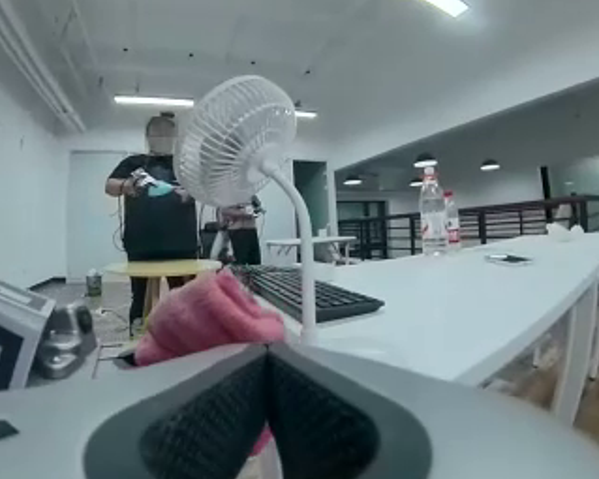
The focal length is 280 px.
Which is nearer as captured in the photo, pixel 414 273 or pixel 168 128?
pixel 414 273

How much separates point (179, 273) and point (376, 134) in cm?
451.4

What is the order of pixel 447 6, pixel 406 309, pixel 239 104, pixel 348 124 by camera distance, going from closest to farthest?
pixel 239 104
pixel 406 309
pixel 447 6
pixel 348 124

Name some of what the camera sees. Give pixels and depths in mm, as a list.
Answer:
- fan (235, 143): 238 mm

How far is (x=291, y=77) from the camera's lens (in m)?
4.525

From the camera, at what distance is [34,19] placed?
178.2 cm

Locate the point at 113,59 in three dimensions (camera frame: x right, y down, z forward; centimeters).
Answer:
(-282.9, -271.2, 321.0)

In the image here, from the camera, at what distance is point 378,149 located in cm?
469.8

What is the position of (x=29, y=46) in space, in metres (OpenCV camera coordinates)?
(-2.511, -1.734, 1.535)

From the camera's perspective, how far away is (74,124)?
3.429m

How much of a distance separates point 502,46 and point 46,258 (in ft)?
22.244

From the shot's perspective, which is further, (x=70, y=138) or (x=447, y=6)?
(x=70, y=138)

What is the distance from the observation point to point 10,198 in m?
2.330

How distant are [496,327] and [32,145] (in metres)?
4.731

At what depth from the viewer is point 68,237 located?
3.815 m

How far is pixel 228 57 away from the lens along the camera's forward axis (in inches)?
145.65

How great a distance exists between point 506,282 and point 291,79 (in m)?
5.093

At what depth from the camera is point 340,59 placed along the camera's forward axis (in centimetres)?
401.3
